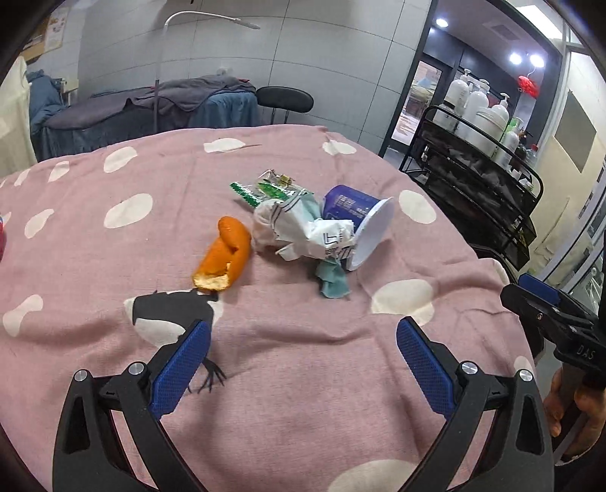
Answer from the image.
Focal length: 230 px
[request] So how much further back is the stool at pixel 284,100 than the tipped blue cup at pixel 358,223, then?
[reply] Around 80.7 centimetres deeper.
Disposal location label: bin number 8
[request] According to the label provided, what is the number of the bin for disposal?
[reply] The label specifies bin number 8.
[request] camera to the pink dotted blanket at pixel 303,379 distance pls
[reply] It's about 12.4 centimetres away.
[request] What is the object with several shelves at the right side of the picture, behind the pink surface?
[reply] It is a black tiered cart.
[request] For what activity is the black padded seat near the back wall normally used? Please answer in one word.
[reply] Sitting.
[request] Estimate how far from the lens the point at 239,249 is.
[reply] The depth is 16.4 centimetres.
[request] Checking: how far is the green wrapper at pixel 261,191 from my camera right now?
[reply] 24.3 centimetres or so.
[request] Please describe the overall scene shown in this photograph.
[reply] The photograph shows a surface covered with pink fabric bearing pale spots, on which a small group of discarded-looking items has been placed. Black gripper jaws with blue pads extend into the foreground. Behind the surface are a grey tiled wall, draped furniture, a shelved cart and a doorway.
